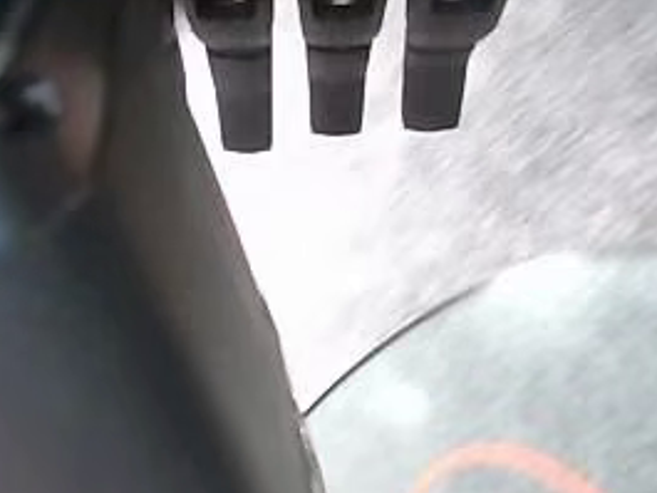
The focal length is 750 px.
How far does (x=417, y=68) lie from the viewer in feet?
0.464

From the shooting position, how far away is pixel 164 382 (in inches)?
2.36

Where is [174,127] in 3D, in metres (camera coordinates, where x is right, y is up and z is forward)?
(-0.013, 0.010, 0.061)

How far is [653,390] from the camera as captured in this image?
9.51 inches

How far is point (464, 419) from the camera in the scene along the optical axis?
0.290m

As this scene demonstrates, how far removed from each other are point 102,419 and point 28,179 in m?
0.020

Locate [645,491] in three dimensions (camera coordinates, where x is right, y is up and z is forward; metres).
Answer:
(0.093, -0.072, 0.234)

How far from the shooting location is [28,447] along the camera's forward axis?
0.187 feet

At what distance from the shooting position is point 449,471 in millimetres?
288

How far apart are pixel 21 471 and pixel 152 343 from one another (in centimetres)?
1.5

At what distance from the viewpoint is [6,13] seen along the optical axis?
49 millimetres

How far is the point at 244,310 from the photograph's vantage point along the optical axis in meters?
0.070

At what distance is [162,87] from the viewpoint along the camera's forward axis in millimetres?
60

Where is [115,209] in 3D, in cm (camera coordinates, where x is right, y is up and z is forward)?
(-1.6, 0.3, 5.4)
